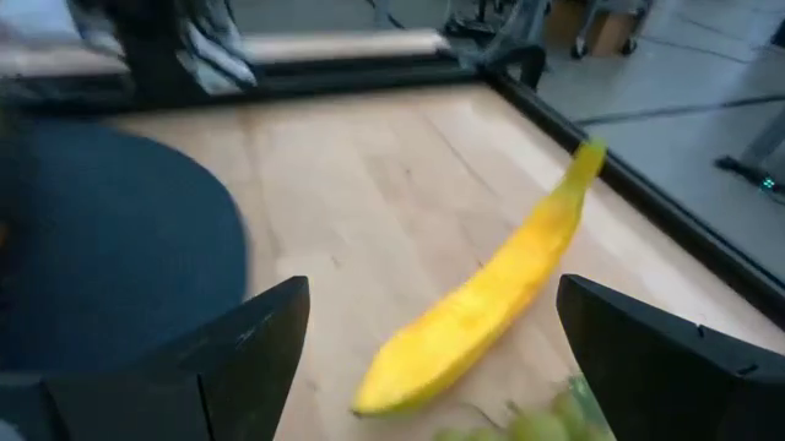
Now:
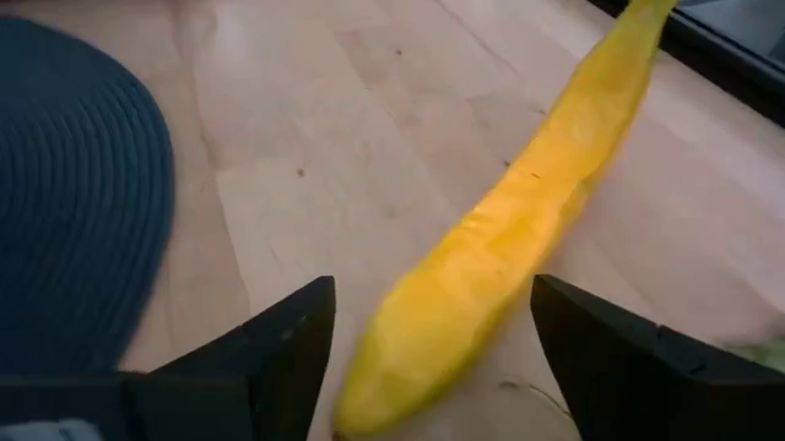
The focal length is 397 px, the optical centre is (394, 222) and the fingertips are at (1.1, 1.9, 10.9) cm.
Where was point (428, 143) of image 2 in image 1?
[425, 244]
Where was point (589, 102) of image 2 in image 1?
[535, 236]
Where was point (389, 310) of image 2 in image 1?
[386, 350]
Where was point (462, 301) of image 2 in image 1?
[438, 349]
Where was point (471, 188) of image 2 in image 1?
[452, 280]
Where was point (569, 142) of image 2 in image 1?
[521, 259]
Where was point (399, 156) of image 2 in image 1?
[404, 253]
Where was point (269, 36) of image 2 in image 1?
[314, 154]
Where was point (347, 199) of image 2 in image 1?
[368, 284]
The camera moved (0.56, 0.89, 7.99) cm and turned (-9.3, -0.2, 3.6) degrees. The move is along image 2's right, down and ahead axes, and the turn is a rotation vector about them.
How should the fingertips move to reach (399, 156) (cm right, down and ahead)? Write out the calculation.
In image 1: (404, 253)
Lens distortion: small
With the camera's turn undone = (404, 253) rotated by (9.3, 0.2, -3.6) degrees = (405, 188)
Parallax in y = 188 - 156 = 32 px
Pixels from centre = 188 - 222 = -34 px
Depth = (focal length * move down - pixels from centre * move ahead) / parallax = (397 * 0.89 - (-34) * 7.99) / 32 = (353.33 - (-271.66)) / 32 = 624.99 / 32 = 19.5 cm
Right of the camera = (x - centre x) * depth / focal length = (399 - 394) * 19.5 / 397 = 0.2 cm
Down from the camera = (y - centre y) * depth / focal length = (156 - 222) * 19.5 / 397 = -3.2 cm
From the fingertips = (right, down, depth) - fingertips = (0.2, -3.2, 19.5) - (1.1, 1.9, 10.9) = (-0.9, -5.1, 8.6) cm
If I closed now, would that point be between the fingertips? no
